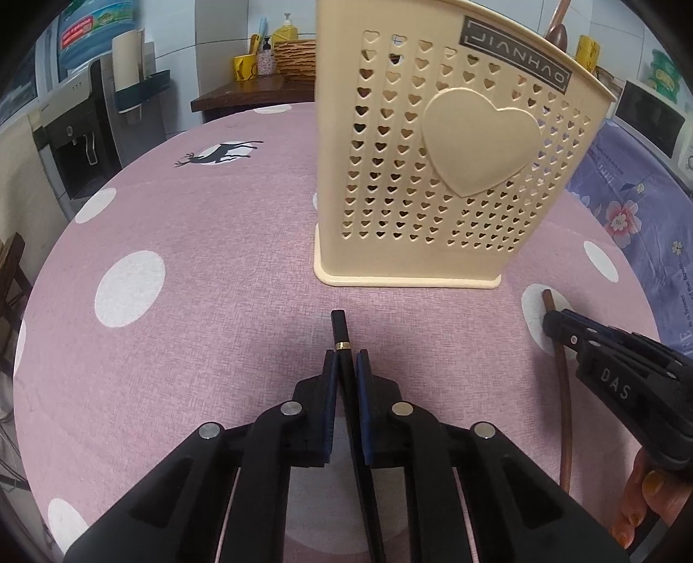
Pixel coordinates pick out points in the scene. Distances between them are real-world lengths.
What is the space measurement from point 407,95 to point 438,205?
0.182 ft

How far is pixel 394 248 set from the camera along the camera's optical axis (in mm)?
139

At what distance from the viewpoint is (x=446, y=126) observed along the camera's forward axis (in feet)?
0.261

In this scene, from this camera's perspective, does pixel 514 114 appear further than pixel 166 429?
No

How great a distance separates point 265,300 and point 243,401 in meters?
0.060

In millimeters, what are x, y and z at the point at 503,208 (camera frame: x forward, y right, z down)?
(116, 81, -42)

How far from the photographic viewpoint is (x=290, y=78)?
566mm

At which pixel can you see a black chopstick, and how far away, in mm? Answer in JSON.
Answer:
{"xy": [340, 330], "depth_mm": 135}

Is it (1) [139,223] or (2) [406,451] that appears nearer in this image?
(2) [406,451]

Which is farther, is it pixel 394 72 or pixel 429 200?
pixel 429 200

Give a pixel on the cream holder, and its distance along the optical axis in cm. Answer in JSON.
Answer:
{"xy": [438, 143], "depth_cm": 8.6}

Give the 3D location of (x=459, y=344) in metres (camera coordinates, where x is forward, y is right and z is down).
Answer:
(0.142, 0.065, 0.031)

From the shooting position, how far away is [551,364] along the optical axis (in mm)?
135

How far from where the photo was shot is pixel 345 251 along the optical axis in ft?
0.460

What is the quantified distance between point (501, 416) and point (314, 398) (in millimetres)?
105

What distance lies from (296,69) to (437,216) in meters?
0.708

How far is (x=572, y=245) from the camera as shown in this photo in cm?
22.4

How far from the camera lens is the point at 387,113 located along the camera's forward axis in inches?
3.09

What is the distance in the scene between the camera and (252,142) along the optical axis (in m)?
0.283
